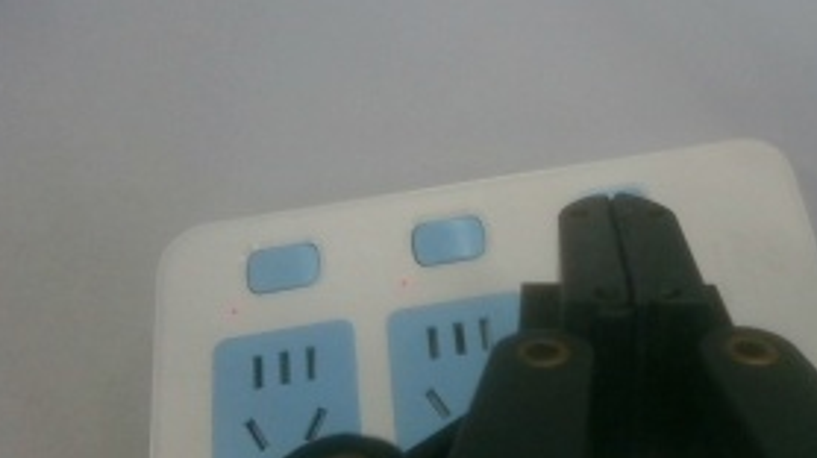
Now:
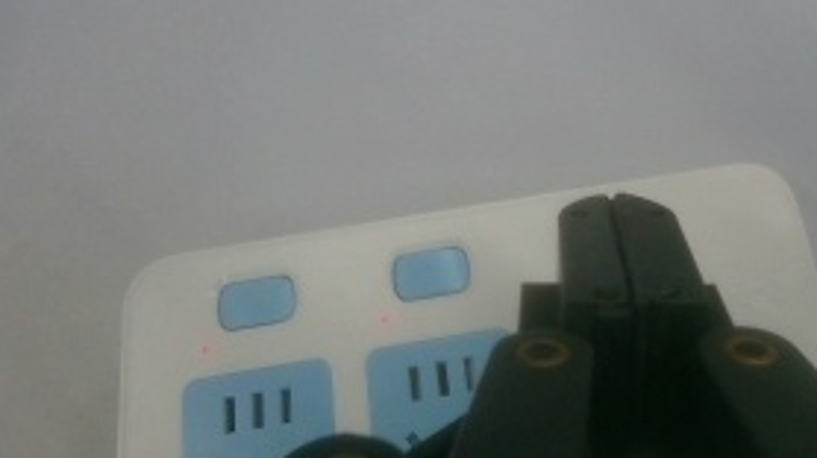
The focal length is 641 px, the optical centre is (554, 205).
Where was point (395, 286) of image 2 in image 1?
[414, 252]
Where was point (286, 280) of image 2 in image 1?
[311, 247]
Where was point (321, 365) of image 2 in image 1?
[345, 326]
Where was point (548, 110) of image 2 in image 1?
[557, 96]
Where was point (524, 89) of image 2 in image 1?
[535, 77]
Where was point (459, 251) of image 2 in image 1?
[476, 220]
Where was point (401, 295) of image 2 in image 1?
[420, 260]
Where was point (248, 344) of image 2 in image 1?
[275, 307]
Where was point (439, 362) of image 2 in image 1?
[456, 323]
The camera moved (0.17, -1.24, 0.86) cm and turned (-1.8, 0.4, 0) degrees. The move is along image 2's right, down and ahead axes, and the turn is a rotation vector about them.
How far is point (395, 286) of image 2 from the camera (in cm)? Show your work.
Match in image 1: (414, 252)
Lens distortion: small
Without the rotation = (414, 252) rotated by (1.8, -0.4, 0) degrees = (410, 232)
Parallax in y = 232 - 286 = -54 px
Pixels from centre = 232 - 205 = 27 px
Depth = (focal length * move down - pixels from centre * move ahead) / parallax = (641 * (-1.24) - 27 * 0.86) / (-54) = (-794.84 - 23.22) / (-54) = -818.06 / (-54) = 15.1 cm
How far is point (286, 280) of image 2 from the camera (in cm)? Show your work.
Match in image 1: (311, 247)
Lens distortion: small
Without the rotation = (311, 247) rotated by (1.8, -0.4, 0) degrees = (306, 227)
Parallax in y = 227 - 280 = -53 px
Pixels from centre = 227 - 205 = 22 px
Depth = (focal length * move down - pixels from centre * move ahead) / parallax = (641 * (-1.24) - 22 * 0.86) / (-53) = (-794.84 - 18.92) / (-53) = -813.76 / (-53) = 15.4 cm
